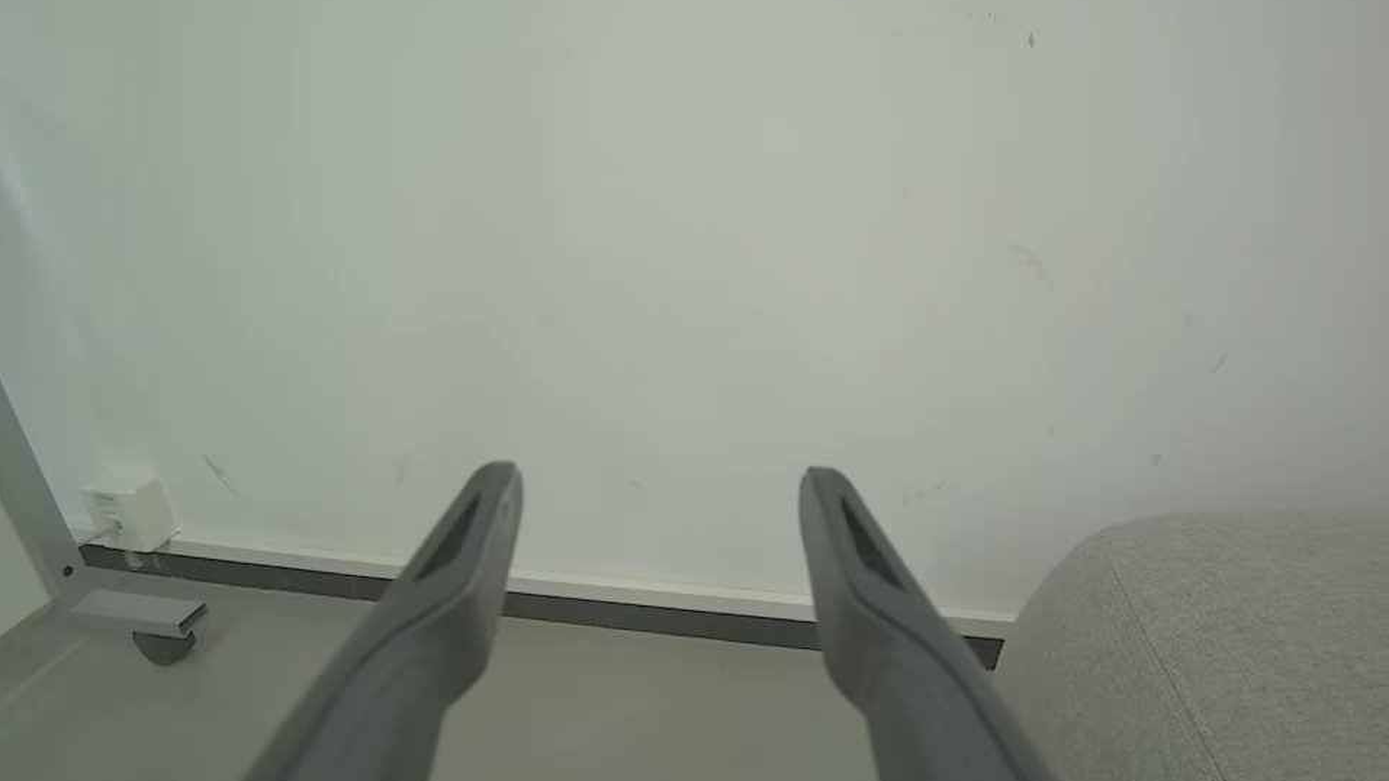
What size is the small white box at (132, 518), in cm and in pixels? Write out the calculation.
Actual size ≈ 10.6 cm
Edge pixels: (114, 473), (146, 551)
Size in the image = √((146 − 114)² + (551 − 473)²) = 84 px
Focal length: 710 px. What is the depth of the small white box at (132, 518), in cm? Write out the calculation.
Depth = focal length × actual size / size in the image = 710 × 10.6 / 84 = 89.6 cm
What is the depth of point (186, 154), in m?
0.686
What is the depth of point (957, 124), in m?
0.532
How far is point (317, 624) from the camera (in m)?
0.868
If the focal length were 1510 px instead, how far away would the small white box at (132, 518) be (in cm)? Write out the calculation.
Depth = focal length × actual size / size in the image = 1510 × 10.6 / 84 = 190.5 cm
